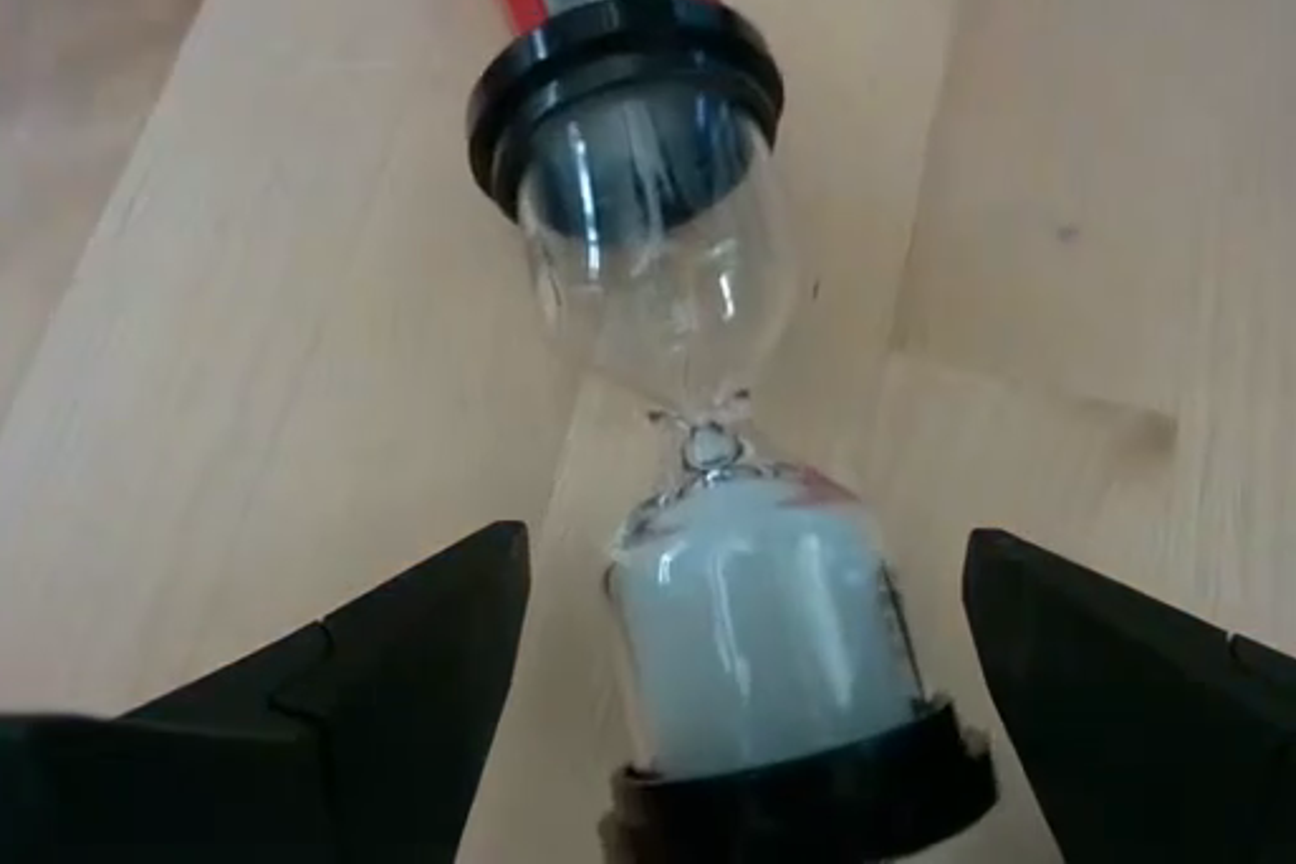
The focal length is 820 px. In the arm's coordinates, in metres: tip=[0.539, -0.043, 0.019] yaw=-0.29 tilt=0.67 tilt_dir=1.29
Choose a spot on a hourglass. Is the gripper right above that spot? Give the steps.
Hourglass: at (698, 435)
Spot straight below the gripper: (742, 560)
Error right in the picture ≈ -0.006 m
Error up in the picture ≈ 0.016 m
Picture right, in the arm's axes = (cos(yaw), sin(yaw)) = (cos(-0.29), sin(-0.29)) = (0.958, -0.286)
Picture up, in the arm's axes = (-sin(yaw), cos(yaw)) = (0.286, 0.958)
Move = error right × picture right + error up × picture up = -0.006 × (0.958, -0.286) + 0.016 × (0.286, 0.958) = (-0.001, 0.017) m
New position = tip + move = (0.539, -0.043) + (-0.001, 0.017) = (0.538, -0.026) m
Length of the move = √((-0.001)² + 0.017²) = 0.017 m
Lined up (within 0.02 m)? 0.017 < 0.02, so yes
